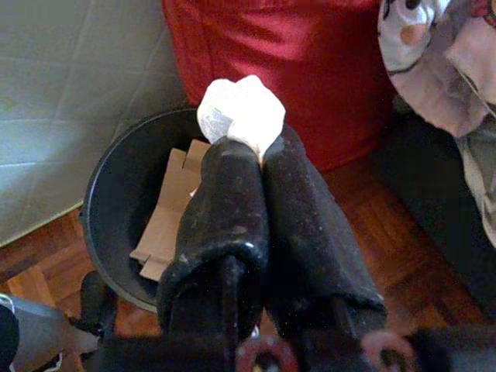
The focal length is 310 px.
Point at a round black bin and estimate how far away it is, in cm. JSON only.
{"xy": [105, 220], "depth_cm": 45.6}
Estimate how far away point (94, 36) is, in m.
0.379
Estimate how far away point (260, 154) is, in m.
0.073
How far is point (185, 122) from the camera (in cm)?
48.4
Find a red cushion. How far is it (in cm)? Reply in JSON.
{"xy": [287, 57], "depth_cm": 36.7}
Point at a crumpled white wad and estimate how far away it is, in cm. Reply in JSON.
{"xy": [241, 113], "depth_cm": 8.1}
